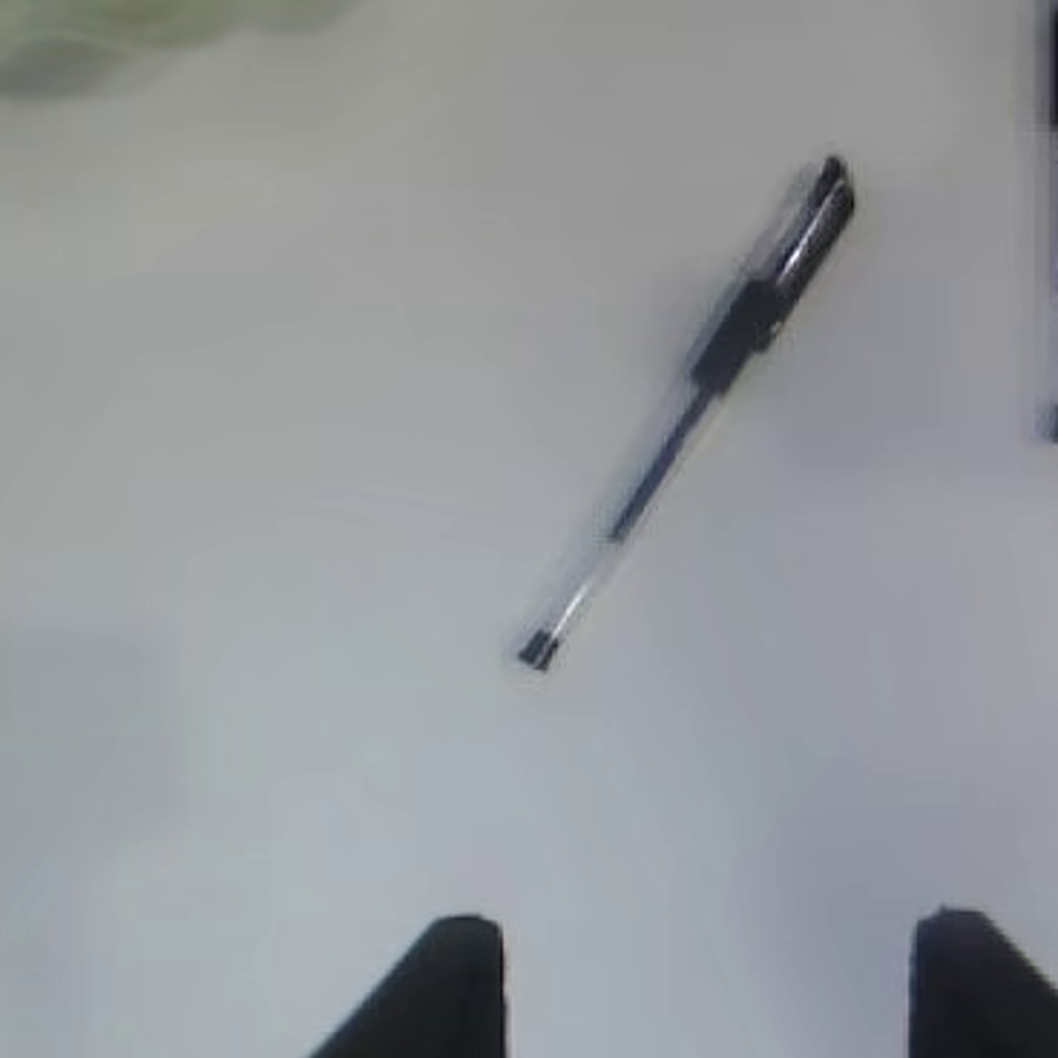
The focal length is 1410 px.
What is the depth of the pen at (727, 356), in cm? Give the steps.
True span ≈ 14.8 cm
Edges: (532, 668), (845, 169)
Apparent span = sqrt((845 - 532)^2 + (668 - 169)^2) = 589 px
Depth = focal length * true span / apparent span = 1410 * 14.8 / 589 = 35.4 cm
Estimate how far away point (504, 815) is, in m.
0.34
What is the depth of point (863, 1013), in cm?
34.2
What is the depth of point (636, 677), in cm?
34.6
